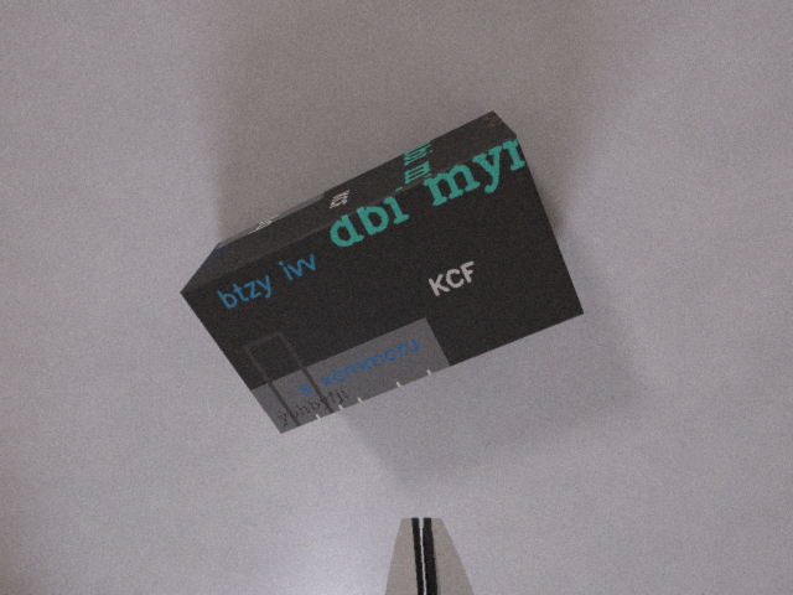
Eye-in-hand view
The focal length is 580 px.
What translation, sideways and vertical only, points the jaws at the box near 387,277?
Options: left: 0.8 cm, then down: 3.9 cm | left: 0.8 cm, then up: 3.9 cm
Answer: left: 0.8 cm, then up: 3.9 cm
How far apart sideways are the gripper tips and point 582,191, and in what direction?
Options: right: 6.7 cm | left: 6.7 cm
Answer: right: 6.7 cm
Lining up with point 312,82 — what's the left/right and up/down move for the gripper?
Options: left: 3.3 cm, then down: 9.1 cm | right: 3.3 cm, then down: 9.1 cm | left: 3.3 cm, then up: 9.1 cm | right: 3.3 cm, then up: 9.1 cm
Answer: left: 3.3 cm, then up: 9.1 cm
Which direction and how far sideways to align the fingertips with point 777,264?
Options: left: 14.8 cm | right: 14.8 cm
Answer: right: 14.8 cm
Moving forward 10 cm along where it's aimed, does the hand stay short of the box?
Options: No | Yes
Answer: No
How much reach is still needed along the approach axis to get level with point 777,264?
Options: 10.5 cm | 1.2 cm | 2.4 cm | 5.0 cm
Answer: 10.5 cm
